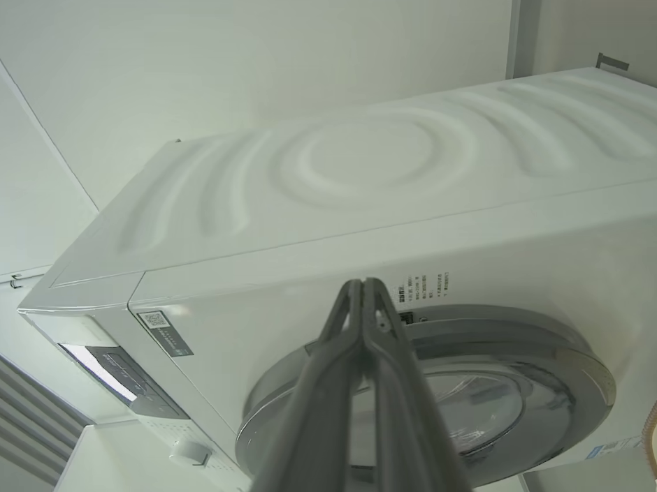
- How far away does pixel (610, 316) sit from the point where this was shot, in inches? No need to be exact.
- 13 in
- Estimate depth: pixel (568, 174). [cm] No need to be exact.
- 33 cm
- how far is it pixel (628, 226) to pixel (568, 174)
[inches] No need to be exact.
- 3 in
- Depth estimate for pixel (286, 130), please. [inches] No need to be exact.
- 21 in
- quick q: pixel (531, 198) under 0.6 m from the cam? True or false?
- true
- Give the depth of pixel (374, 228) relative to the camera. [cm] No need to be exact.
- 32 cm
